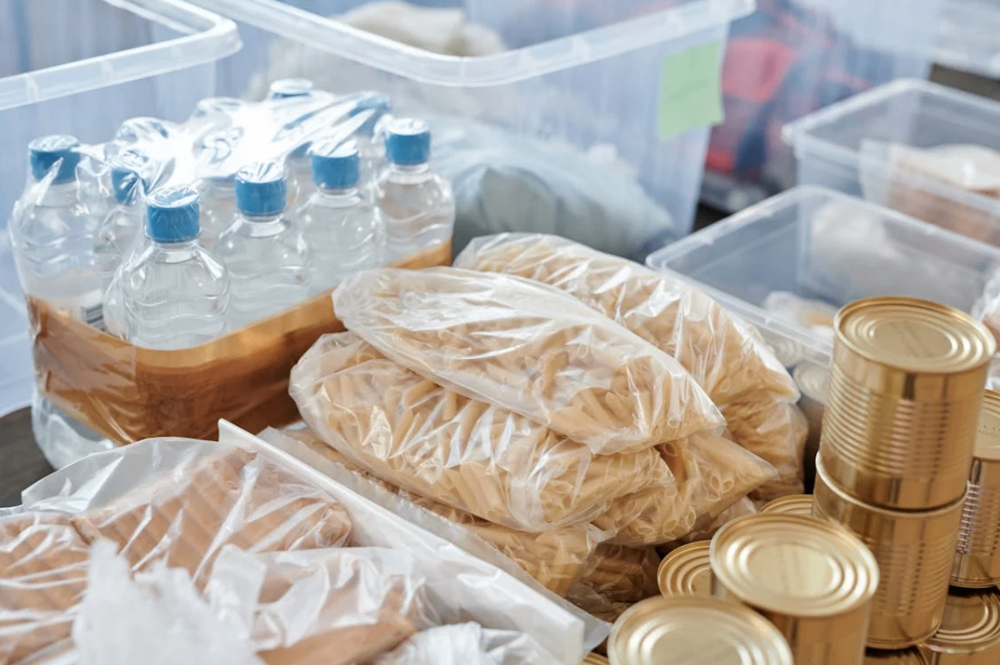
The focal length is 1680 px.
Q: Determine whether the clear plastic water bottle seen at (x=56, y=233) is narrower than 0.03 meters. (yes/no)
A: No.
